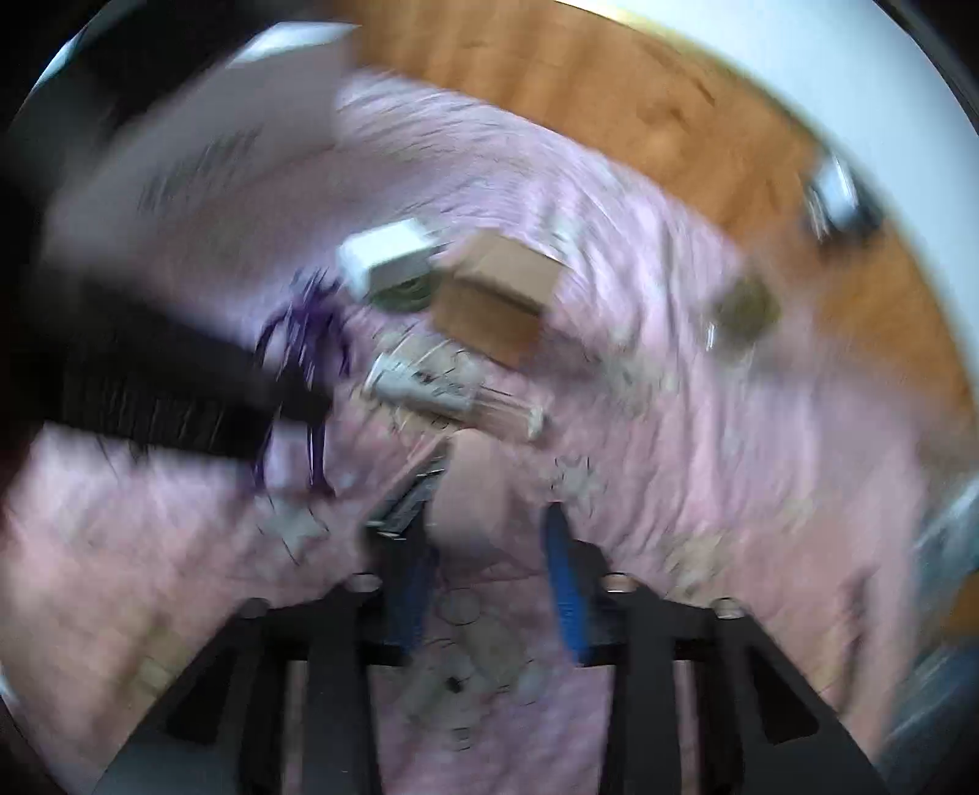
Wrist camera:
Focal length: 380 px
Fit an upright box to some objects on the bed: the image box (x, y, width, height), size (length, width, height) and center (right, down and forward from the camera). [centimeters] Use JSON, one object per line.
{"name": "brown cardboard box", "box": [432, 230, 133, 138], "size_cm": [5.1, 3.9, 4.4], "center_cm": [0.3, -4.7, 18.2]}

